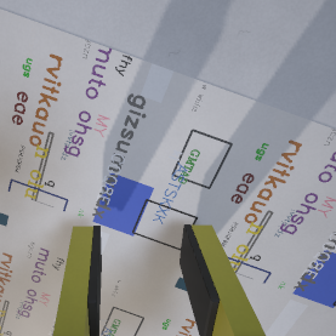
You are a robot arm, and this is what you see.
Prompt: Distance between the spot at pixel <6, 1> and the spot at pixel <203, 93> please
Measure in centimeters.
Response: Straight line: 6.9 centimeters.

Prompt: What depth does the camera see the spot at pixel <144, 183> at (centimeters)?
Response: Looks like 10.9 centimeters.

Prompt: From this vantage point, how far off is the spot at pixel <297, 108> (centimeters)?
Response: 10.4 centimeters.

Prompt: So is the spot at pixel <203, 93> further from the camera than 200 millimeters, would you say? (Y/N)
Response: N

